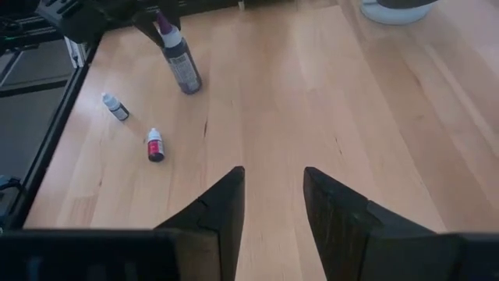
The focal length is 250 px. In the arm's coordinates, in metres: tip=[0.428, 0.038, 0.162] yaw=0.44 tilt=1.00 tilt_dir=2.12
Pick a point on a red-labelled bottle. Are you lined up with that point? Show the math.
Red-labelled bottle: at (154, 146)
Where the gripper would land, going straight down: (288, 261)
Error right in the image ~ -0.158 m
Error up in the image ~ 0.135 m
Image right, in the arm's axes = (cos(yaw), sin(yaw)) = (cos(0.44), sin(0.44)) = (0.905, 0.426)
Image up, in the arm's axes = (-sin(yaw), cos(yaw)) = (-0.426, 0.905)
Move = error right * image right + error up * image up = -0.158 * (0.905, 0.426) + 0.135 * (-0.426, 0.905) = (-0.201, 0.055) m
Goal = tip + move = (0.428, 0.038) + (-0.201, 0.055) = (0.227, 0.093) m
Distance to move = sqrt((-0.201)**2 + 0.055**2) = 0.208 m
Lined up (within 0.02 m)? 0.208 >= 0.02, so no
